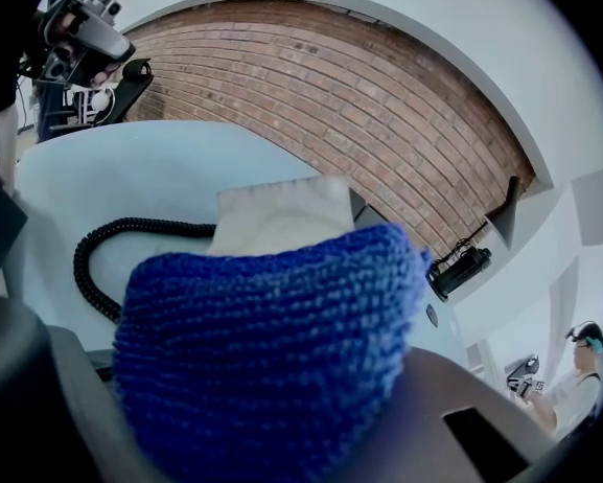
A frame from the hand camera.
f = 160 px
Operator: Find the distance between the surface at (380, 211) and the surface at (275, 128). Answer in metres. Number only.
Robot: 0.584
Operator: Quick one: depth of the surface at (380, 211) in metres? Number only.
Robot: 0.630
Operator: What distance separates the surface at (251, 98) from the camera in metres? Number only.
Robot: 0.551
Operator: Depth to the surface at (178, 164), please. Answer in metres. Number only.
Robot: 0.221
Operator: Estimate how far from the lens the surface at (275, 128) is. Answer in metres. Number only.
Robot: 0.598
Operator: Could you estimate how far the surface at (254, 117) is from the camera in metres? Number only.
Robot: 0.595
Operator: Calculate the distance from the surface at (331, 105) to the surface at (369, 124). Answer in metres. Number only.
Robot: 0.163
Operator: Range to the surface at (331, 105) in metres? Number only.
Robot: 0.490
